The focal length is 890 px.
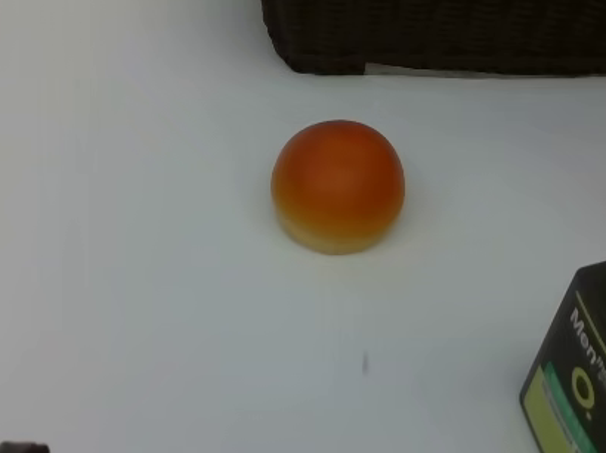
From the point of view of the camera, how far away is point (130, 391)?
0.400m

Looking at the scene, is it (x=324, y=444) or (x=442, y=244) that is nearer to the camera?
(x=324, y=444)

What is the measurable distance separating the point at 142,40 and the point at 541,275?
27.4cm

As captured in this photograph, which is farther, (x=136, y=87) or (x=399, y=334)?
(x=136, y=87)

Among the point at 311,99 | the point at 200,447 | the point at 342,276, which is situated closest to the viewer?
the point at 200,447

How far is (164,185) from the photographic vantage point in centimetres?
47.7

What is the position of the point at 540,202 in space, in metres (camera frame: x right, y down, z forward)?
(0.126, -0.013, 0.476)

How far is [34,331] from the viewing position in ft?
1.373

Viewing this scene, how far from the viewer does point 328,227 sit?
0.429m

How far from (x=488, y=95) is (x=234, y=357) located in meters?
0.228

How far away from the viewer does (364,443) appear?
388mm

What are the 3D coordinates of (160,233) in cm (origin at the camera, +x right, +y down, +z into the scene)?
(-7.2, 0.4, 45.6)

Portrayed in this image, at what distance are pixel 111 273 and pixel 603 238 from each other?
251mm

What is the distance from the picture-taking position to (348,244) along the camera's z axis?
1.433 feet

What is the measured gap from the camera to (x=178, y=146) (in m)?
0.494

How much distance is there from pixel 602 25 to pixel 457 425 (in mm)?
234

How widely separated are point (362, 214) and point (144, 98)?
16.5cm

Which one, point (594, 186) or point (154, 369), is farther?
point (594, 186)

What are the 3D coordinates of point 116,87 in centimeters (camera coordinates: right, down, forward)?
(-10.7, -8.0, 52.2)

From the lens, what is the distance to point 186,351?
414 mm

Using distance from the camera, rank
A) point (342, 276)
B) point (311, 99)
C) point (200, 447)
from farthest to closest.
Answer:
point (311, 99) > point (342, 276) > point (200, 447)

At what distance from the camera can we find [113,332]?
41.9 centimetres

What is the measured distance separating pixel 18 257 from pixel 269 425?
6.04 inches
